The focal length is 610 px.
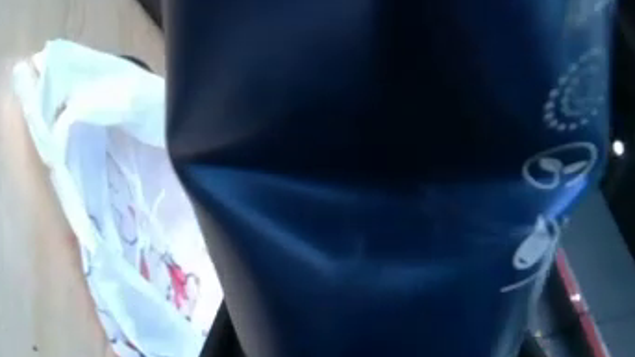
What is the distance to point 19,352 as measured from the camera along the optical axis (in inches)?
12.76

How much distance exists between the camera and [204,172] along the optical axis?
0.177 feet

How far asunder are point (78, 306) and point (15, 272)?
60mm

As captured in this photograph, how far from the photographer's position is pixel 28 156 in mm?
402

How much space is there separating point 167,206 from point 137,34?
260mm

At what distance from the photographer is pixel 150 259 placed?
52.9 cm

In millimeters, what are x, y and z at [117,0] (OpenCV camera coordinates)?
(-236, -208, 738)

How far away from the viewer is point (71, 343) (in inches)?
14.67

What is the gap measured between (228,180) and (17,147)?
388mm

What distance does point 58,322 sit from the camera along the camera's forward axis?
1.207 feet

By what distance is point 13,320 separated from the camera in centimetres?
32.8

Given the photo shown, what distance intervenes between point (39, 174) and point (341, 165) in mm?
403

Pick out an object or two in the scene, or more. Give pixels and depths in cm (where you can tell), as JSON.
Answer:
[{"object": "bag", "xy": [121, 241]}, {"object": "pouch", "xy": [367, 185], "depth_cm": 5.2}]

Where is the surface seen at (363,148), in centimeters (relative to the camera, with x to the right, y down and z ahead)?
(0.4, -0.2, 5.1)

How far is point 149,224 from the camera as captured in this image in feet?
1.871
